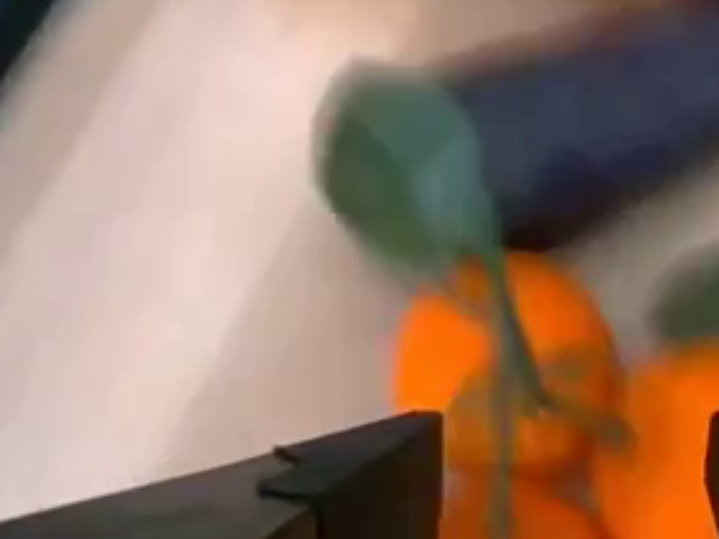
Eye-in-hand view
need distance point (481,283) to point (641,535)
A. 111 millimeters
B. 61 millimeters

B

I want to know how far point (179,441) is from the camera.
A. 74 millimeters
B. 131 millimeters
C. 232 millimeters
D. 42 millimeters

C

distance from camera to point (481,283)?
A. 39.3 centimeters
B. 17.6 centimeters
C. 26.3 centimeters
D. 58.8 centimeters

B

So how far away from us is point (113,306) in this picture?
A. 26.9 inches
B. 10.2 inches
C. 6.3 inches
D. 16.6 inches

B

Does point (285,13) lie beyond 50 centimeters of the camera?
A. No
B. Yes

A

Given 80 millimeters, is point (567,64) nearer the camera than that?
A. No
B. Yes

A

